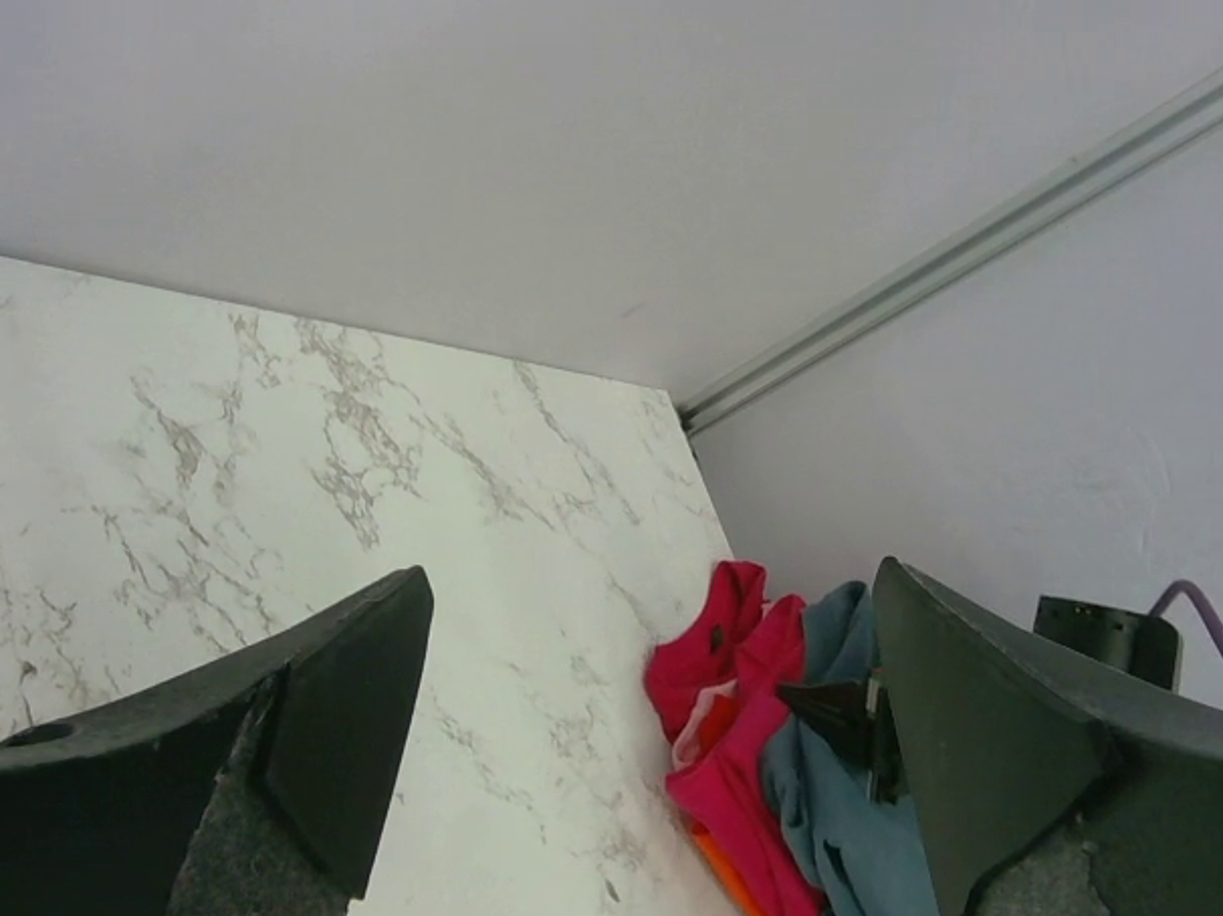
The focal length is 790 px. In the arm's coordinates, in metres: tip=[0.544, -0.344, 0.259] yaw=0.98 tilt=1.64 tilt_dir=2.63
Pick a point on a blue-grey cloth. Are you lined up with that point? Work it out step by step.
Blue-grey cloth: at (858, 848)
Where the gripper would land if lowered vertically: (123, 883)
Error right in the image ≈ 0.330 m
Error up in the image ≈ 0.081 m
Image right, in the arm's axes = (cos(yaw), sin(yaw)) = (cos(0.98), sin(0.98)) = (0.557, 0.830)
Image up, in the arm's axes = (-sin(yaw), cos(yaw)) = (-0.830, 0.557)
Move = error right × image right + error up × image up = 0.330 × (0.557, 0.830) + 0.081 × (-0.830, 0.557) = (0.117, 0.319) m
Goal = tip + move = (0.544, -0.344) + (0.117, 0.319) = (0.661, -0.025) m
Length of the move = √(0.117² + 0.319²) = 0.340 m
Lined up (within 0.02 m)? 0.340 ≥ 0.02, so no
